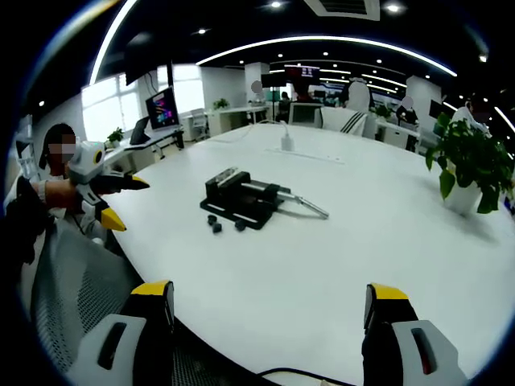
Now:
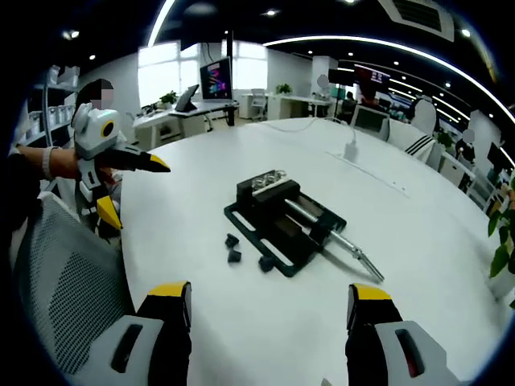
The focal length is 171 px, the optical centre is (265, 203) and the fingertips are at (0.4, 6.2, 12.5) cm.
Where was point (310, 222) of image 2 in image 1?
[261, 191]
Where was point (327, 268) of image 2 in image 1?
[283, 219]
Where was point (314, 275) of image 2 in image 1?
[275, 225]
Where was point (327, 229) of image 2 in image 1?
[274, 191]
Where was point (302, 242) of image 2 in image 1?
[260, 207]
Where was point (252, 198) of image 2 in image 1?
[218, 188]
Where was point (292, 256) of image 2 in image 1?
[256, 217]
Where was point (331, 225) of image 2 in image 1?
[276, 188]
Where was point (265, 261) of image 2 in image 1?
[239, 224]
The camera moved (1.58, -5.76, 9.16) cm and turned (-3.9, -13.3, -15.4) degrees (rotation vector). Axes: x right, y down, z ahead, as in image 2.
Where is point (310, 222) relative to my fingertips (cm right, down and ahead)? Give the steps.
In image 1: (261, 191)
Lens distortion: small
With the camera's turn undone = (261, 191) rotated by (3.9, 13.3, 15.4) degrees = (306, 184)
Disparity in y = 184 − 222 = -38 px
Pixels from centre = 184 − 203 = -19 px
Depth = (focal length × move down − pixels from centre × move ahead) ÷ disparity = (171 × (-5.76) − (-19) × 9.16) ÷ (-38) = (-984.96 − (-174.04)) ÷ (-38) = -810.92 ÷ (-38) = 21.3 cm
Right of the camera = (x − centre x) × depth ÷ focal length = (310 − 265) × 21.3 ÷ 171 = 5.6 cm
Down from the camera = (y − centre y) × depth ÷ focal length = (222 − 203) × 21.3 ÷ 171 = 2.4 cm
From the fingertips = (right, down, depth) − fingertips = (5.6, 2.4, 21.3) − (0.4, 6.2, 12.5) = (5.2, -3.8, 8.8) cm
Between the fingers? no
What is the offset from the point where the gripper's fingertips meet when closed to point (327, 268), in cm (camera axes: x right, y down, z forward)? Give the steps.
In image 1: (283, 219)
Lens distortion: too large to triangulate
Depth by eye ≈ 19.1 cm
Right of the camera ≈ 7.6 cm
Down from the camera ≈ 8.1 cm
From the fingertips = (right, down, depth) − fingertips = (7.6, 8.1, 19.1) − (0.4, 6.2, 12.5) = (7.2, 1.9, 6.6) cm
Between the fingers? no
